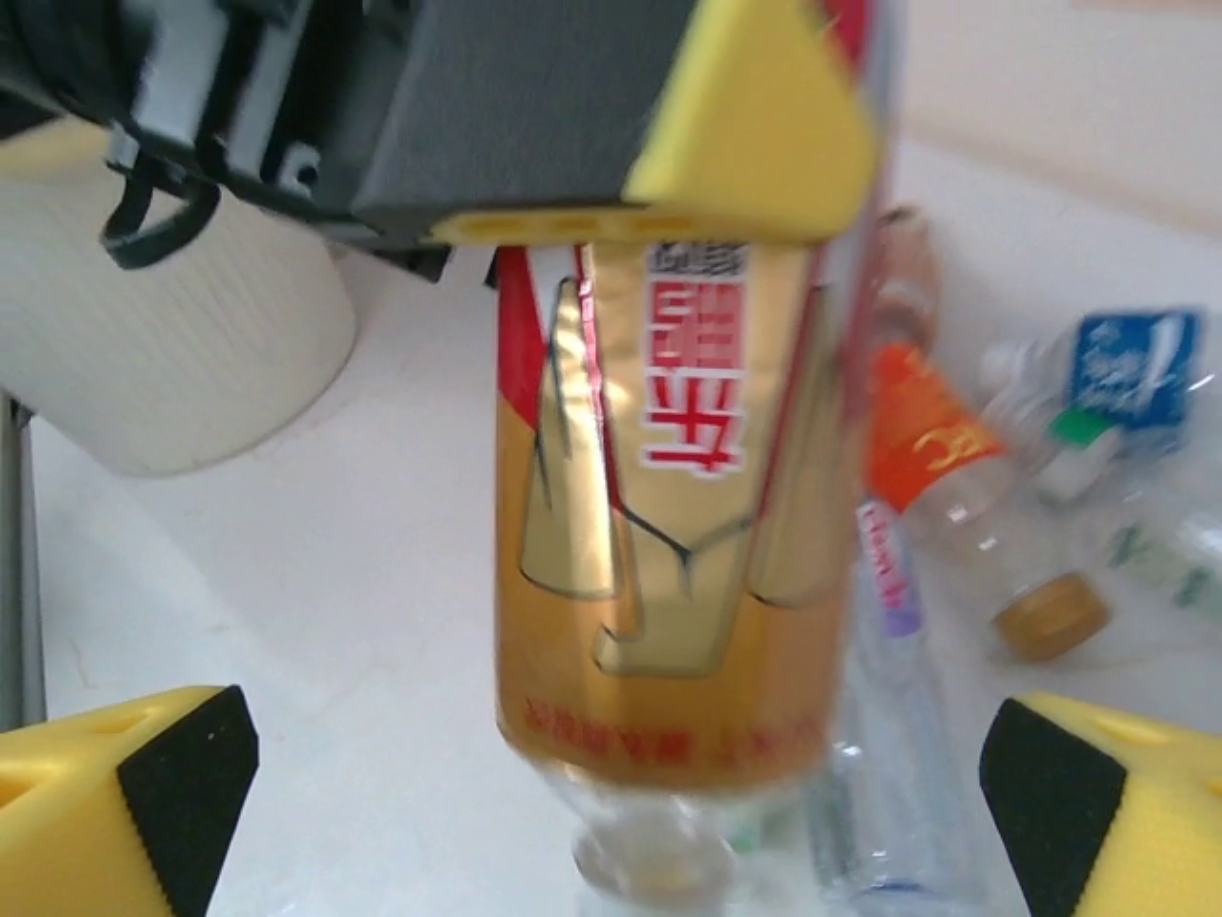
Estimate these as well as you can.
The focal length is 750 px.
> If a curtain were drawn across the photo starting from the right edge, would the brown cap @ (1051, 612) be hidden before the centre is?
yes
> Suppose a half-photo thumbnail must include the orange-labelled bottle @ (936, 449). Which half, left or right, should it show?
right
